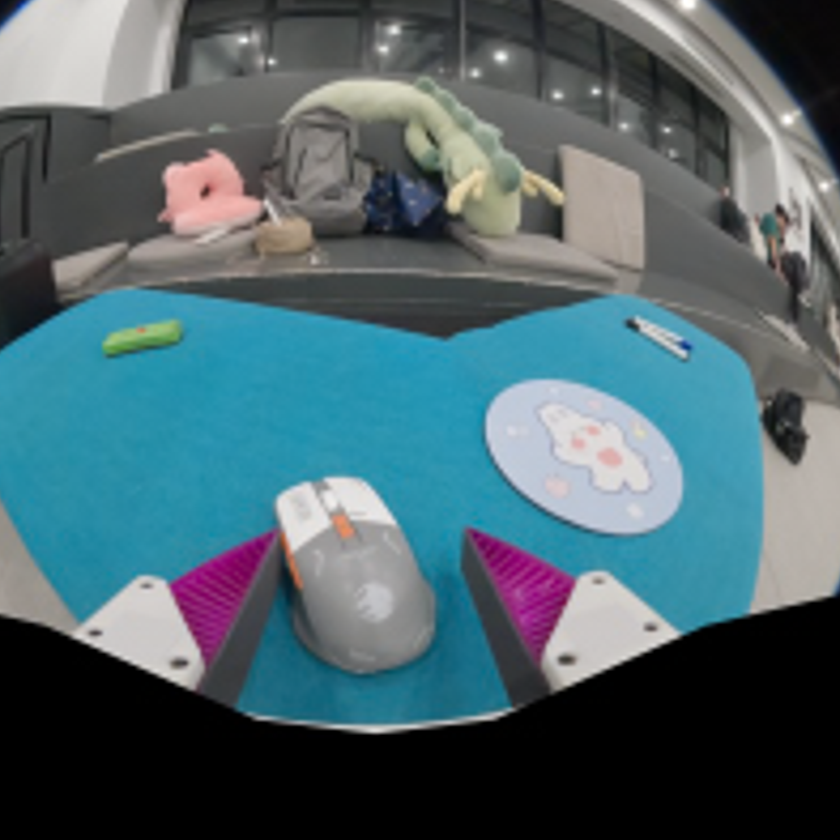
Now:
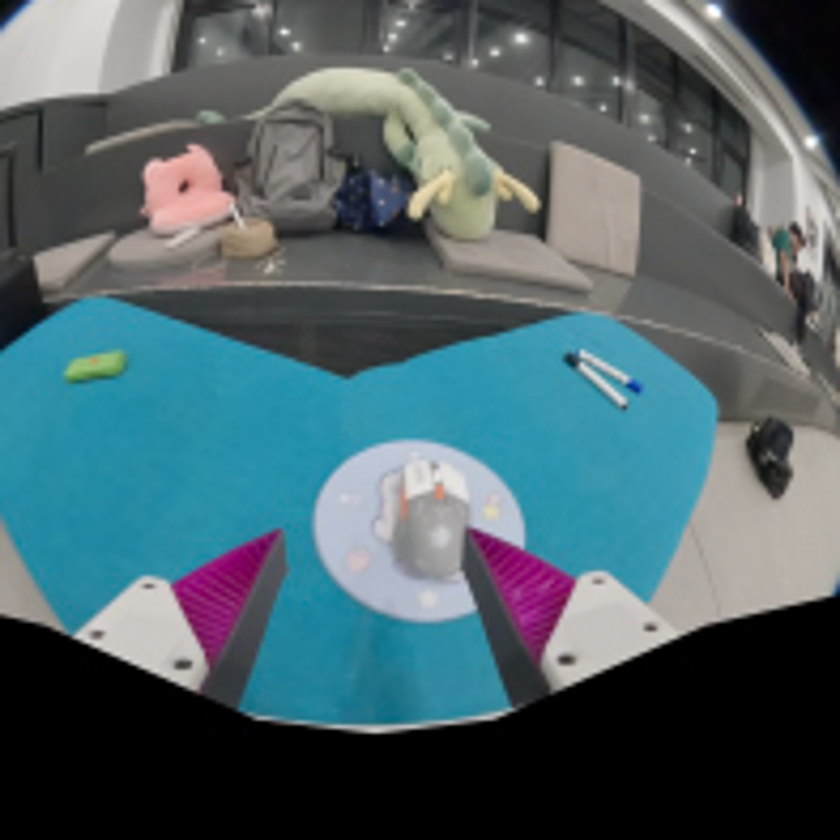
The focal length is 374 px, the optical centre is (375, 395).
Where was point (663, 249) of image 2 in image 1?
[665, 243]
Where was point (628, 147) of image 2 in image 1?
[621, 148]
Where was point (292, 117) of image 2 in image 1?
[318, 121]
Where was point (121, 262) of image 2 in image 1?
[145, 260]
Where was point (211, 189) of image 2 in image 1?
[233, 194]
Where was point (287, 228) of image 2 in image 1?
[320, 228]
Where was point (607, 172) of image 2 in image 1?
[611, 172]
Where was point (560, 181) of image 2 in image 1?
[571, 182]
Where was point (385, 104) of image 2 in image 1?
[407, 111]
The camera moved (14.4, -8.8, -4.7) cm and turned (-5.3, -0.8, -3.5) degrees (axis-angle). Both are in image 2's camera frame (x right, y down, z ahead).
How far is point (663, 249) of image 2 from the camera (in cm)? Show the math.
Same point in image 1: (665, 243)
Lens distortion: too large to triangulate
Estimated depth ≈ 122.9 cm
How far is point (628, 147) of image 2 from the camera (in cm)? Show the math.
Same point in image 1: (621, 148)
Lens distortion: too large to triangulate
Estimated depth ≈ 137.3 cm
